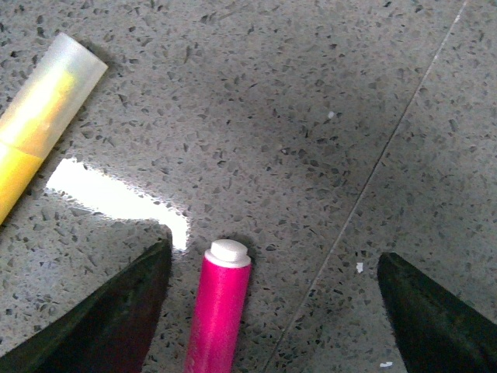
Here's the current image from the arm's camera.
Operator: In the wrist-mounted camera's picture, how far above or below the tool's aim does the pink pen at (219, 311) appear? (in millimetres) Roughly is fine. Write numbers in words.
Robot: Nine millimetres down
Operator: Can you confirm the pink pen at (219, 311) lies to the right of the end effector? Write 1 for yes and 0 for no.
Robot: 0
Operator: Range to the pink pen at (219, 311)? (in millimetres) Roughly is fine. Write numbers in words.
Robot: Ninety-three millimetres
